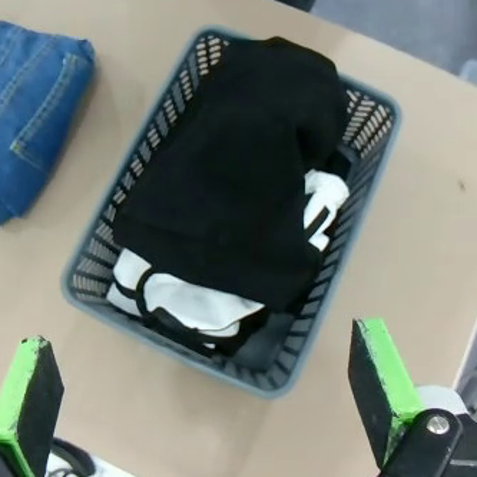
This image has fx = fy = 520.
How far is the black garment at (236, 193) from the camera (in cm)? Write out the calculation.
Real span ≈ 21.7 cm
Opposite edges: (200, 284), (295, 46)
Span in the image = sqrt((295 - 200)^2 + (284 - 46)^2) = 256 px
Depth = focal length * real span / span in the image = 520 * 21.7 / 256 = 44.1 cm
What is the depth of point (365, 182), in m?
0.486
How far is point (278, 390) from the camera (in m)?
0.417
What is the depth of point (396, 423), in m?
0.099
